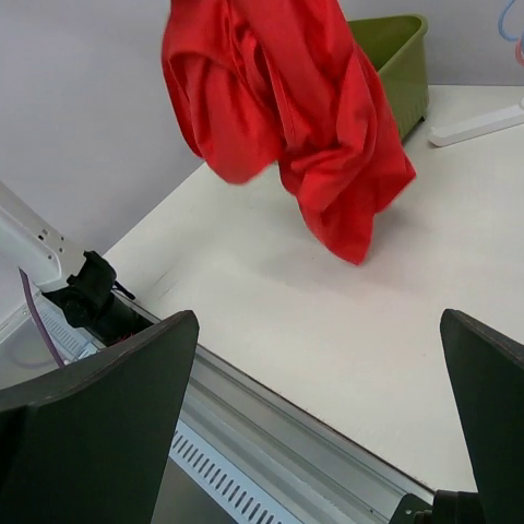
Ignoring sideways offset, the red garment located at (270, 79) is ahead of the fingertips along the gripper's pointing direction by 13 inches.
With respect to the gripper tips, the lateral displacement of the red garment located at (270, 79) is 2 inches to the left.
